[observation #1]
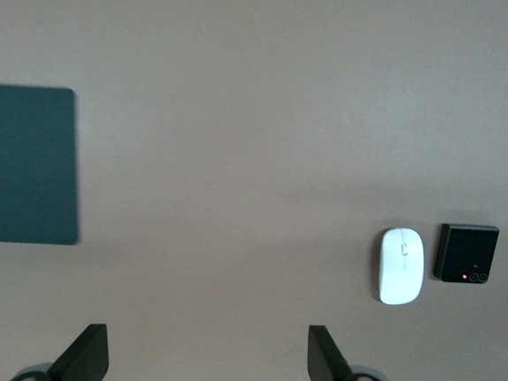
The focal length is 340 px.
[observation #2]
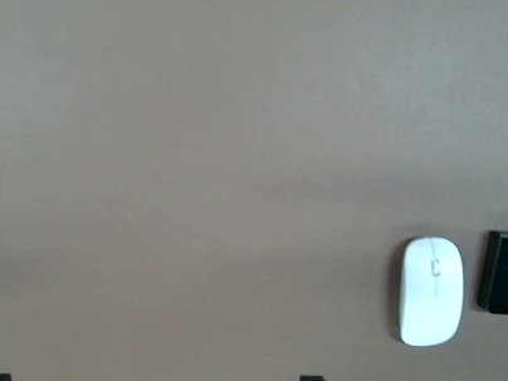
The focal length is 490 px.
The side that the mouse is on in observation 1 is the right.
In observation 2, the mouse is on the right.
